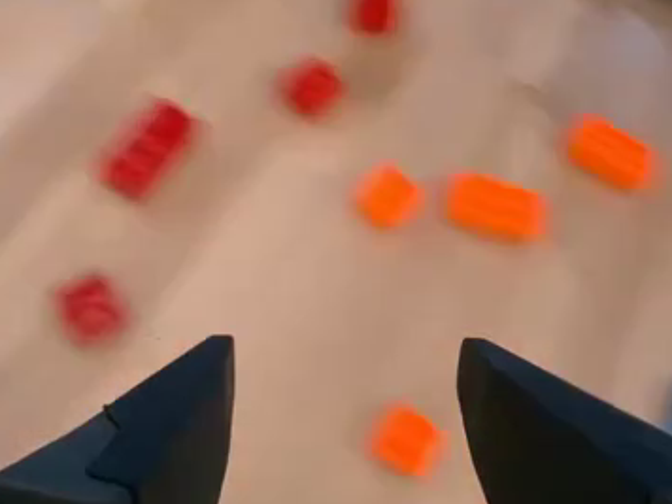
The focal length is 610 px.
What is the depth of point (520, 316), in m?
0.420
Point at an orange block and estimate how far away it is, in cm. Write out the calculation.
Pixel: (606, 151)
Endpoints: (570, 131), (649, 175)
Apparent size = √((649 - 570)² + (175 - 131)²) = 90 px
Physical size ≈ 6.9 cm
Depth = focal length · physical size / apparent size = 610 · 6.9 / 90 = 46.8 cm
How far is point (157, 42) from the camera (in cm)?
42.4
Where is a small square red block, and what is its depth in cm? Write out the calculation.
Pixel: (89, 304)
Endpoints: (78, 279), (102, 339)
Apparent size = √((102 - 78)² + (339 - 279)²) = 65 px
Physical size ≈ 3.6 cm
Depth = focal length · physical size / apparent size = 610 · 3.6 / 65 = 33.8 cm
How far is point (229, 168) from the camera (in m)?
0.405
